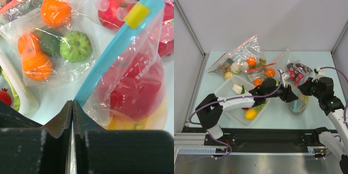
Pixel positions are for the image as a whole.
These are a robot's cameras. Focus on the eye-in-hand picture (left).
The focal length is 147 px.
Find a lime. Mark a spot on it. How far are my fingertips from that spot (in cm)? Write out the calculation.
Where the fingertips would meet: at (71, 107), depth: about 14.9 cm
Lime: at (76, 46), depth: about 31.7 cm
Forward = object depth - fingertip depth = 31.7 - 14.9 = 16.8 cm
Right of the fingertips: about 1.0 cm
Down from the fingertips: about -11.4 cm
Straight-line distance = sqrt(forward^2 + right^2 + down^2) = sqrt(16.8^2 + 1.0^2 + (-11.4)^2) = 20.3 cm
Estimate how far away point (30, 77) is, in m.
0.390
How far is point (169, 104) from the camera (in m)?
0.266
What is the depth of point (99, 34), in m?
0.350
